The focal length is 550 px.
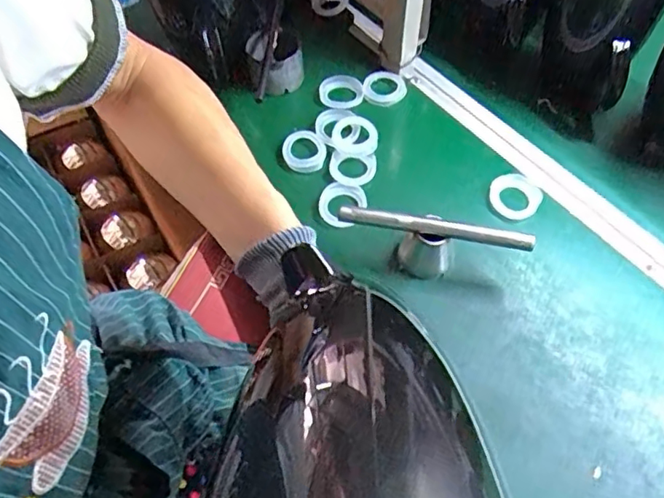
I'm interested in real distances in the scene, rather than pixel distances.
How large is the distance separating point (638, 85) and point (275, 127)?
0.477 metres

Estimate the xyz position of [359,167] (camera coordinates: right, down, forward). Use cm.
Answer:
(3.4, -10.2, 68.9)

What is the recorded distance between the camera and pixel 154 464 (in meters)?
0.373

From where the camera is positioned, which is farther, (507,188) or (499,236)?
(507,188)

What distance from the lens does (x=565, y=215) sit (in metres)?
0.651

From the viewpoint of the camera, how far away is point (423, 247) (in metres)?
0.586

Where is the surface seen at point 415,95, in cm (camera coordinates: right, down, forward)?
(11.6, -21.3, 76.7)

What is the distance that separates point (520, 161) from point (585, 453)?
34.8 cm

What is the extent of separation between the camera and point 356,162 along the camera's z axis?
691 millimetres

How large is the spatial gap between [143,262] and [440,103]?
532mm

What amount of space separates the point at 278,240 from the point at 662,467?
424 millimetres

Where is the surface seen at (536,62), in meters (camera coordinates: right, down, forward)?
(0.303, -0.276, 0.822)

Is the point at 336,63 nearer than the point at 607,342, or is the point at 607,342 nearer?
the point at 607,342

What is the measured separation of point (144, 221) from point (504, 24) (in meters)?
0.661

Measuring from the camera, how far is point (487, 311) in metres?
0.591

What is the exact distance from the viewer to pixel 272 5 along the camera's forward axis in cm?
74.2

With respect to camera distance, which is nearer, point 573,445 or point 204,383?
point 204,383

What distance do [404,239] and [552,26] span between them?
394mm

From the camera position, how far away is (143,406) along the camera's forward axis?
40.8cm

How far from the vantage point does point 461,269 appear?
0.615 metres

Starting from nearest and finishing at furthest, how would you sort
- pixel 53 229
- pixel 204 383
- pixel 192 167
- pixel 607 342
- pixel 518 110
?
pixel 53 229 < pixel 192 167 < pixel 204 383 < pixel 607 342 < pixel 518 110

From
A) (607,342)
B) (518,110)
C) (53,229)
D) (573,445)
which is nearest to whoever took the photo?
(53,229)

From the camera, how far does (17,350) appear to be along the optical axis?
26.0cm
